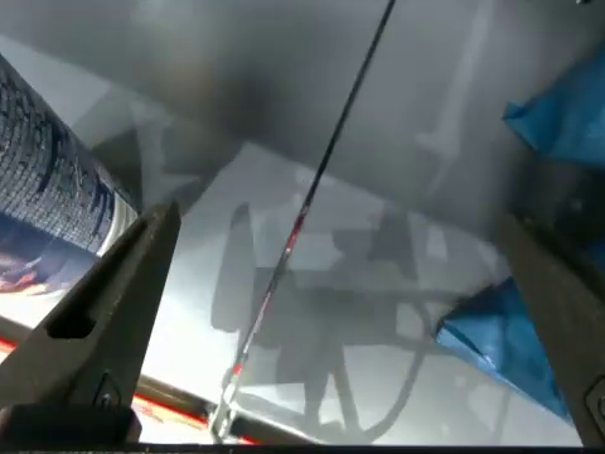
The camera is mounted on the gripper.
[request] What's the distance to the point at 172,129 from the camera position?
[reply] 22.2 cm
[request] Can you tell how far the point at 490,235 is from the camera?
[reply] 22.3 cm
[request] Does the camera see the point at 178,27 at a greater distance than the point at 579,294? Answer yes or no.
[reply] yes
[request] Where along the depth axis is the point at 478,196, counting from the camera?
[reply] 22.9 cm
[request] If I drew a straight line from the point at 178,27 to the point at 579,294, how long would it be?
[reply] 24.0 cm
